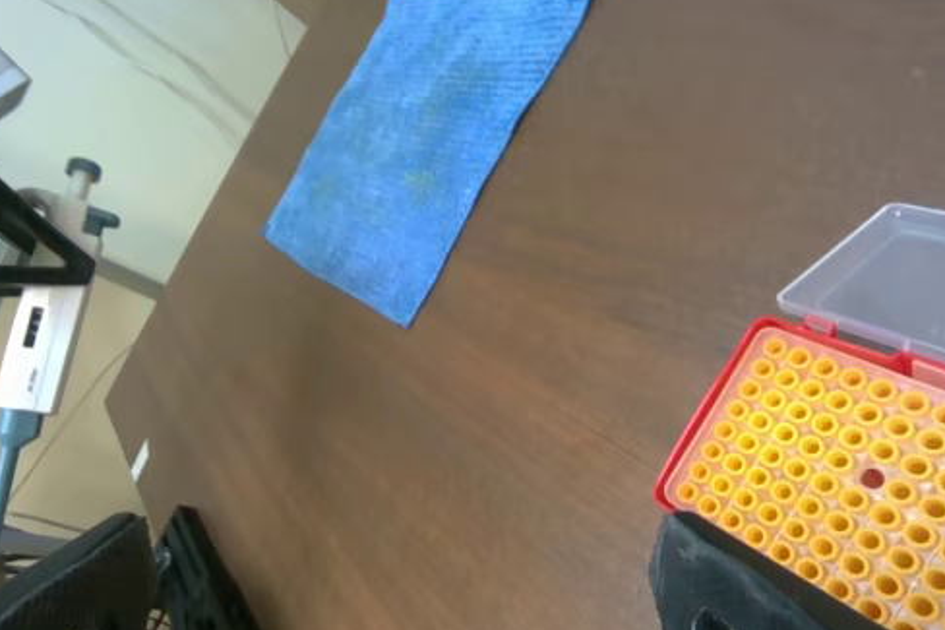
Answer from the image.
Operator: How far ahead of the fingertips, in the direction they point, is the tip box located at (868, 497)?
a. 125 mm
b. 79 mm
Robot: b
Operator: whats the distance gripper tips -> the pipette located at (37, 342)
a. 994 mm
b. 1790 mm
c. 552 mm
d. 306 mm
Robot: d
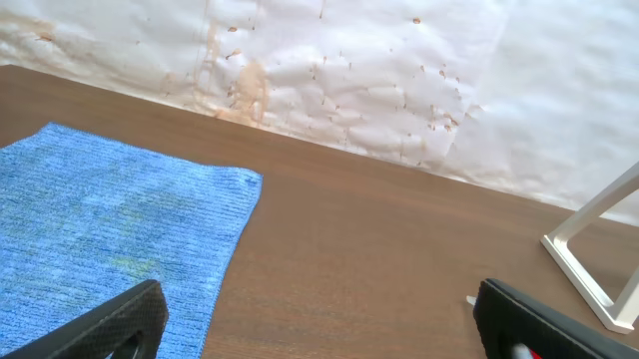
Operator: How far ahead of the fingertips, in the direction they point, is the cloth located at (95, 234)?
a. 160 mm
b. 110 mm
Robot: a
